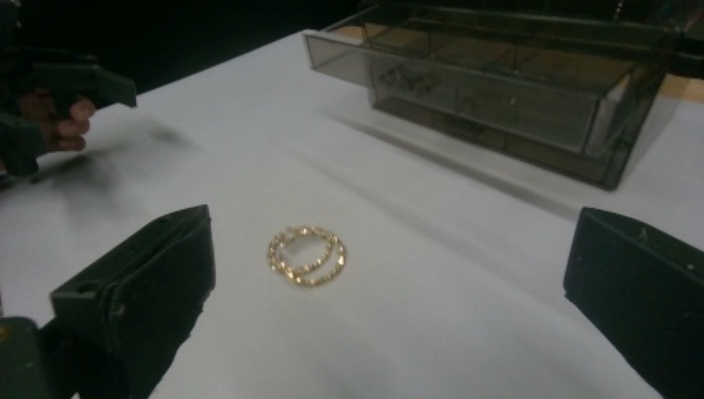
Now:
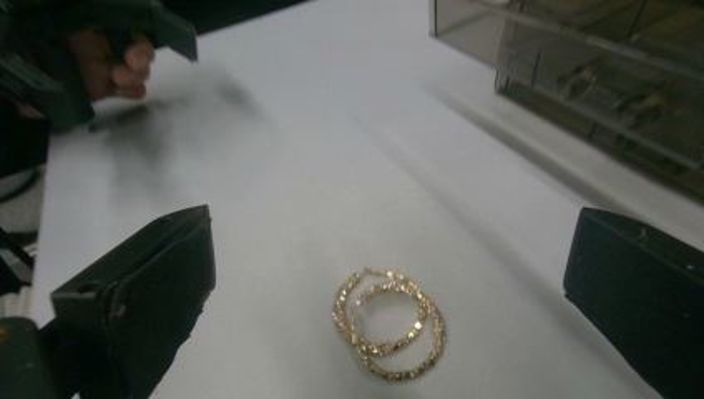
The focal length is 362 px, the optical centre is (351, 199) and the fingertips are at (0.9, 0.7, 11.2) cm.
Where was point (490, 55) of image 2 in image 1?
[359, 78]
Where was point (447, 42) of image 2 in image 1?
[325, 73]
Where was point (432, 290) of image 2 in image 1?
[336, 232]
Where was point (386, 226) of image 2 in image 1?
[299, 201]
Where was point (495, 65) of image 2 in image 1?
[364, 85]
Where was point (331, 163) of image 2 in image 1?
[254, 170]
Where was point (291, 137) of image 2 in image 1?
[220, 157]
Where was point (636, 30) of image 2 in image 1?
[432, 52]
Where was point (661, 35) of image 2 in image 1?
[453, 55]
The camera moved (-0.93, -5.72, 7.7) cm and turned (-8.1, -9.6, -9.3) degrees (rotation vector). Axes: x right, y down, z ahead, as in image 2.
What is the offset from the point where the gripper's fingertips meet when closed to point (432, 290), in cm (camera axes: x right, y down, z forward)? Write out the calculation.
In image 1: (336, 232)
Lens distortion: small
Without the rotation = (336, 232) rotated by (8.1, 9.6, 9.3) degrees = (396, 183)
Parallax in y = 183 - 290 = -107 px
Pixels from centre = 183 - 199 = -16 px
Depth = (focal length × move down - pixels from centre × move ahead) / parallax = (362 × (-5.72) - (-16) × 7.7) / (-107) = (-2070.64 - (-123.2)) / (-107) = -1947.44 / (-107) = 18.2 cm
Right of the camera = (x - centre x) × depth / focal length = (432 - 351) × 18.2 / 362 = 4.1 cm
Down from the camera = (y - centre y) × depth / focal length = (290 - 199) × 18.2 / 362 = 4.6 cm
Offset = (right, down, depth) - fingertips = (4.1, 4.6, 18.2) - (0.9, 0.7, 11.2) = (3.2, 3.9, 7.0) cm
Would the fingertips close on that exact spot? no
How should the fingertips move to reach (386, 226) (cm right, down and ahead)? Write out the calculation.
In image 1: (299, 201)
Lens distortion: small
Without the rotation = (299, 201) rotated by (8.1, 9.6, 9.3) degrees = (364, 146)
Parallax in y = 146 - 226 = -80 px
Pixels from centre = 146 - 199 = -53 px
Depth = (focal length × move down - pixels from centre × move ahead) / parallax = (362 × (-5.72) - (-53) × 7.7) / (-80) = (-2070.64 - (-408.1)) / (-80) = -1662.54 / (-80) = 20.8 cm
Right of the camera = (x - centre x) × depth / focal length = (386 - 351) × 20.8 / 362 = 2.0 cm
Down from the camera = (y - centre y) × depth / focal length = (226 - 199) × 20.8 / 362 = 1.6 cm
Offset = (right, down, depth) - fingertips = (2.0, 1.6, 20.8) - (0.9, 0.7, 11.2) = (1.1, 0.9, 9.6) cm
Would the fingertips close on that exact spot? no
